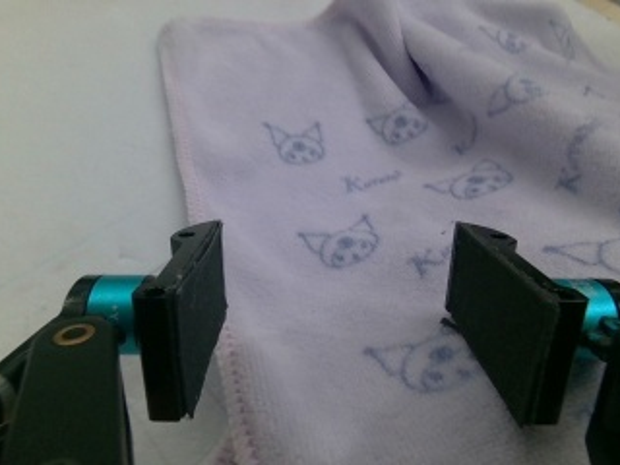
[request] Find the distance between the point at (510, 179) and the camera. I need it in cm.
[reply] 18.4
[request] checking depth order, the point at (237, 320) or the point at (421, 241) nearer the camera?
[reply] point at (237, 320)
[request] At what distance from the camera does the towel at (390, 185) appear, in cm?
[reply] 18.3
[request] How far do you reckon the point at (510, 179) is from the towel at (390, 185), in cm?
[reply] 5.2
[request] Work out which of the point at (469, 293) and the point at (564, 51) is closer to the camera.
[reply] point at (469, 293)
